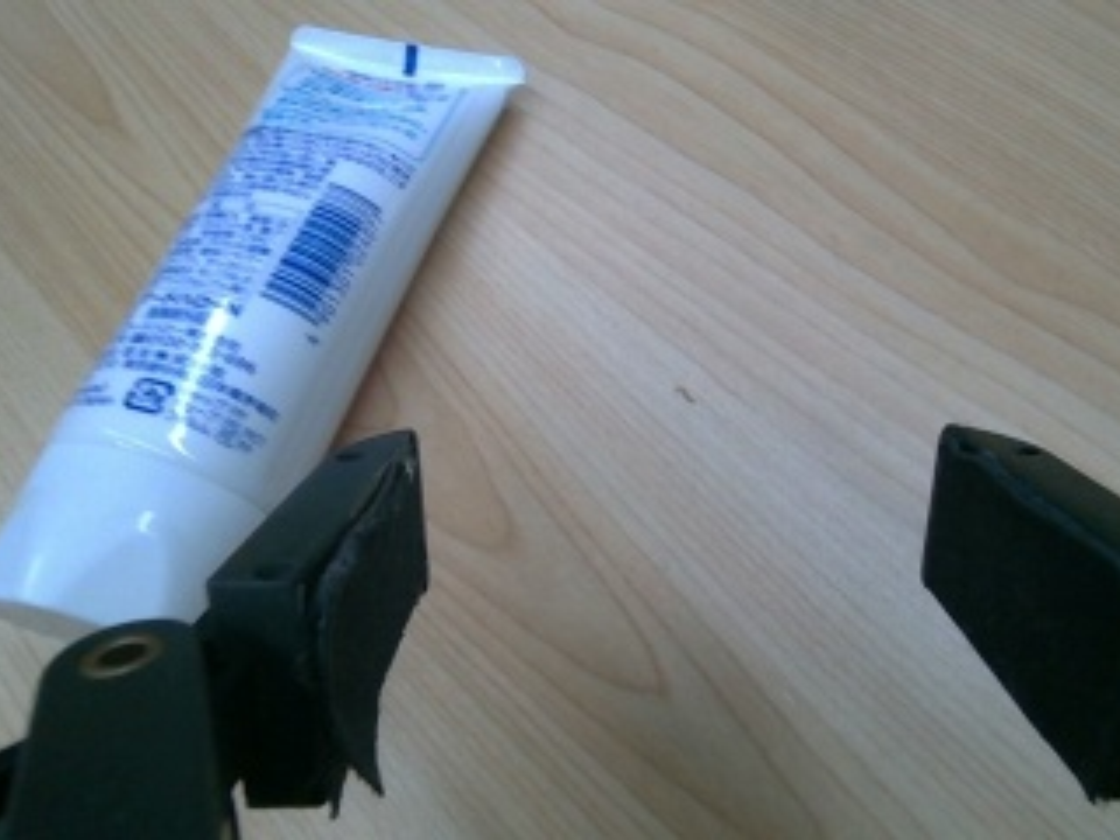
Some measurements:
Question: Measure the width of the barcode at 306,288 from the image. Answer in centimeters. Round it.
Answer: approximately 1 cm

Question: What's the camera's distance to the white toothpaste tube at 197,428? Answer in centimeters. Round it.
Answer: approximately 12 cm

Question: Work out how far the barcode at 306,288 is from the camera's viewpoint. Answer in centimeters. Round it.
Answer: approximately 14 cm

